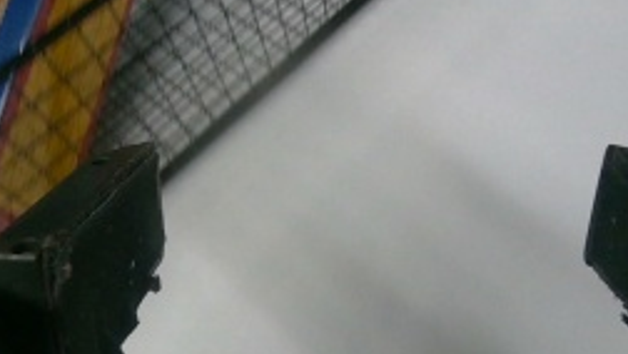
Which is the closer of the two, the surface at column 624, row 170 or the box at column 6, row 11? The surface at column 624, row 170.
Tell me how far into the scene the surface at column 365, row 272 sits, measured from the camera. 22.2cm.
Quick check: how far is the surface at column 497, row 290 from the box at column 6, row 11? 21.3cm.
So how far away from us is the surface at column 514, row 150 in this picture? 24.0cm.
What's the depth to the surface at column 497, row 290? 21.3cm.
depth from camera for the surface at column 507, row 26 27.2cm.
